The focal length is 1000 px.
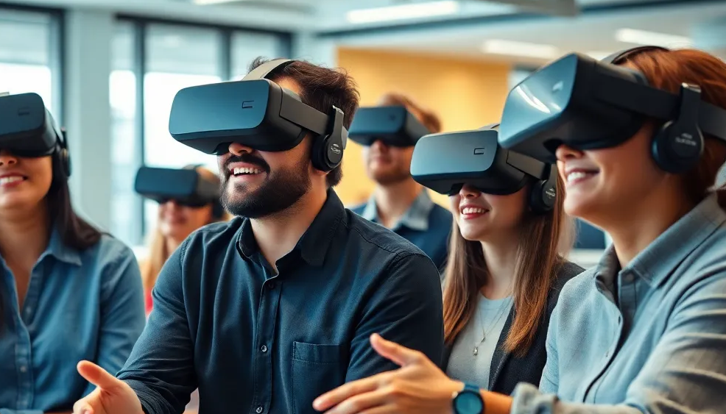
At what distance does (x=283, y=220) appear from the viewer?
1.86 meters

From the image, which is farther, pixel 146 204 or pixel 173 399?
pixel 146 204

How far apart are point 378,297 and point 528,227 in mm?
498

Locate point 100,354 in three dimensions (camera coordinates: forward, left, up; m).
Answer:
(2.21, 0.58, -0.33)

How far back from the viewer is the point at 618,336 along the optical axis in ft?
4.41

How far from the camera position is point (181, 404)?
1.81 m

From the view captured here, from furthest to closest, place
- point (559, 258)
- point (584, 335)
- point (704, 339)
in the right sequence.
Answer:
1. point (559, 258)
2. point (584, 335)
3. point (704, 339)

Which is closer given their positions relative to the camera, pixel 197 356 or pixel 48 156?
pixel 197 356

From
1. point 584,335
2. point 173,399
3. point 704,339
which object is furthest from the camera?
point 173,399

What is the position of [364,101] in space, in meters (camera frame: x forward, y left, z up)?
(11.80, -0.02, 1.24)

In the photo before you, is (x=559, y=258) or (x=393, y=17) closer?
(x=559, y=258)

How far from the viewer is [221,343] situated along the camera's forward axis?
5.98ft

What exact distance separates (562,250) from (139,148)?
335 inches

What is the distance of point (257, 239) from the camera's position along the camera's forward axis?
1.89 m

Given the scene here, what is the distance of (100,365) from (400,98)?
6.55 ft

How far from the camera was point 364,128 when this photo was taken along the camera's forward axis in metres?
3.57

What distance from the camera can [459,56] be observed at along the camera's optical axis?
1312 cm

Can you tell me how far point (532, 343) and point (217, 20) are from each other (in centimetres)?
939

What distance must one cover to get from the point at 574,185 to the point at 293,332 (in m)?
0.63

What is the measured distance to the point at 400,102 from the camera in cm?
383

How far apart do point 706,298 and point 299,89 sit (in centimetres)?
93

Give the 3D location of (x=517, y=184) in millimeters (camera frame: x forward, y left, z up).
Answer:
(2038, -313, 46)

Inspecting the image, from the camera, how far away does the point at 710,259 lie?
1.27m
